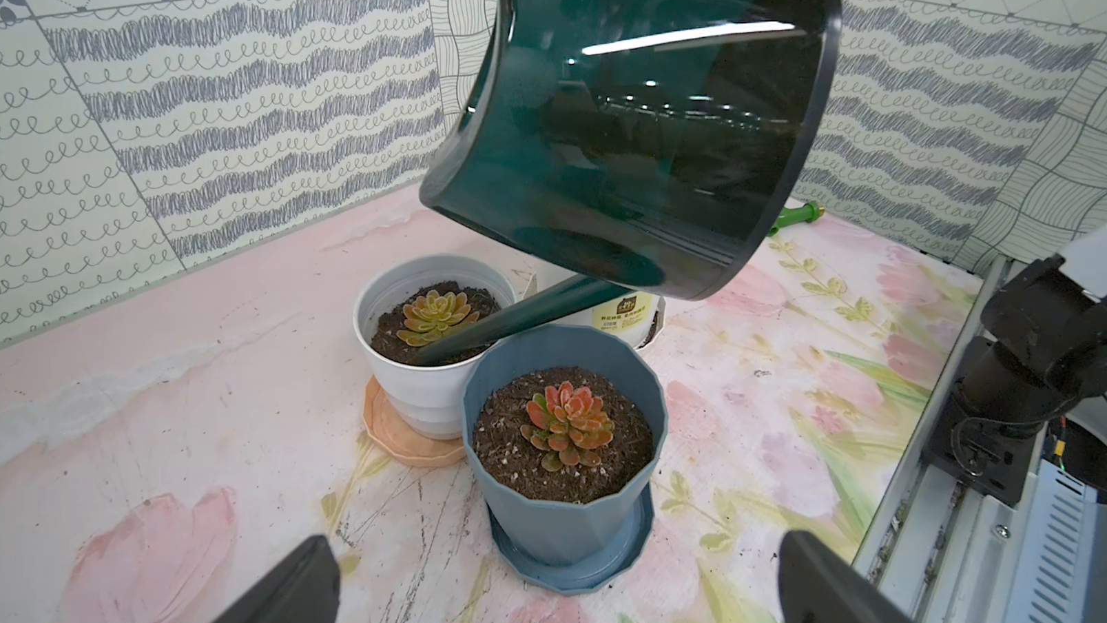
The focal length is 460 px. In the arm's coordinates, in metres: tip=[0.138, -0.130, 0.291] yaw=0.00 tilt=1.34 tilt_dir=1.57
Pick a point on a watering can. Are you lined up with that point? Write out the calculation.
Watering can: at (627, 122)
Spot straight below the gripper: below the picture
Gap right in the picture ~ 0.029 m
Gap up in the picture ~ 0.151 m
Picture right, in the arm's axes = (cos(yaw), sin(yaw)) = (cos(0.00), sin(0.00)) = (1.000, 0.000)
Picture up, in the arm's axes = (-sin(yaw), cos(yaw)) = (0.000, 1.000)
Move = gap right * picture right + gap up * picture up = 0.029 * (1.000, 0.000) + 0.151 * (0.000, 1.000) = (0.029, 0.151) m
Target = tip + move = (0.138, -0.130) + (0.029, 0.151) = (0.167, 0.021) m
Distance to move = sqrt(0.029**2 + 0.151**2) = 0.154 m
Lined up (within 0.02 m)? 0.154 >= 0.02, so no
